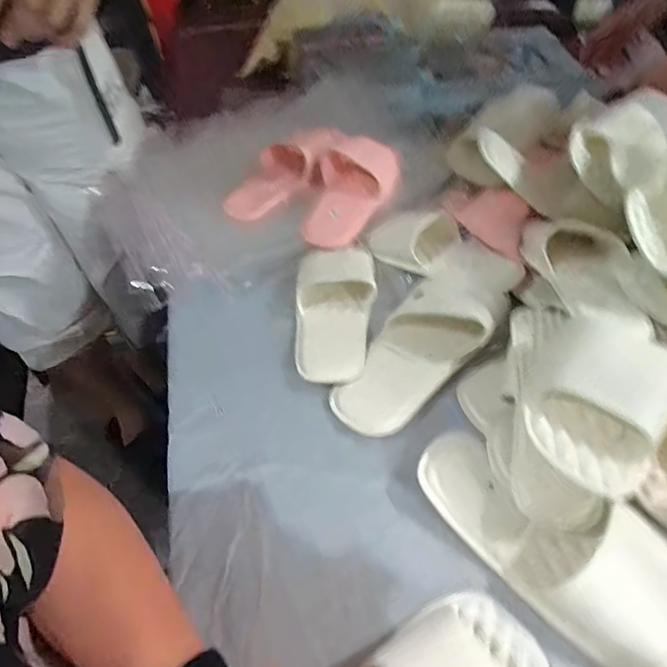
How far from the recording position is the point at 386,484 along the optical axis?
0.448m

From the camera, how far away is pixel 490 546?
1.335 feet

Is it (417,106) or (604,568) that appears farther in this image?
(417,106)

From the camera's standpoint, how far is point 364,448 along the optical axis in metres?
0.476

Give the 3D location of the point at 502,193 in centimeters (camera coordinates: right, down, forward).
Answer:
(23.1, -19.2, 63.4)

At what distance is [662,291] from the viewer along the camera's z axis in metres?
0.481

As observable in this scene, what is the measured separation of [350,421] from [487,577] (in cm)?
18.7

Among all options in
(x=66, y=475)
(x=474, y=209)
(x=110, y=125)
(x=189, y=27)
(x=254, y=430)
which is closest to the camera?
(x=66, y=475)

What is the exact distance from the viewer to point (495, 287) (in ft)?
1.841

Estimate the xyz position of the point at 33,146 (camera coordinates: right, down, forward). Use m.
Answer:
(-0.436, -0.271, 0.674)

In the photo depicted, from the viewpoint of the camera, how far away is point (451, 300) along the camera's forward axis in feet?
1.793

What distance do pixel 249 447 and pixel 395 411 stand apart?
0.155 metres

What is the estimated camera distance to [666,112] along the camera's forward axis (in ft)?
1.746

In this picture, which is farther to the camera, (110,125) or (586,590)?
(110,125)

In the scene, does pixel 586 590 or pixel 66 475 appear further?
pixel 586 590

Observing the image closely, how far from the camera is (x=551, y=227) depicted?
20.34 inches

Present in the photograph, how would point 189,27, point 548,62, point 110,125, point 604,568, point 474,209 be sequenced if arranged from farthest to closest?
point 189,27, point 548,62, point 110,125, point 474,209, point 604,568

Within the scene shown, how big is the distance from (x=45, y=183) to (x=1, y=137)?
87mm

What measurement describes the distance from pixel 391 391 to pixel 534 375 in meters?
0.142

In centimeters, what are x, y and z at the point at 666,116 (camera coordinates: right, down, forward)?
(37.7, -24.6, 52.7)

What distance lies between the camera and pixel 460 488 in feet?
1.410

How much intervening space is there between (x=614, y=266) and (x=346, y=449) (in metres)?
0.354

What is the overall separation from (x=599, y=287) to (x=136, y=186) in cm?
69.5
